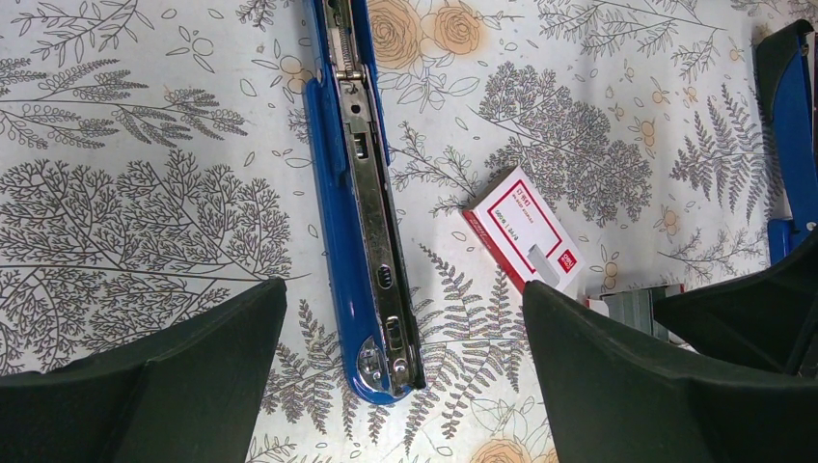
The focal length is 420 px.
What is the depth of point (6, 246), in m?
0.152
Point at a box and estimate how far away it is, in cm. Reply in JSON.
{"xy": [512, 221], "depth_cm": 21.2}
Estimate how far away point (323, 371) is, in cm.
18.9
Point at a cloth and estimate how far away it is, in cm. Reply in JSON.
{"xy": [591, 91], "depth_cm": 25.1}
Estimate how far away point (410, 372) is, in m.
0.170
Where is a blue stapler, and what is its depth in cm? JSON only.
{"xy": [379, 335], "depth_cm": 17.0}
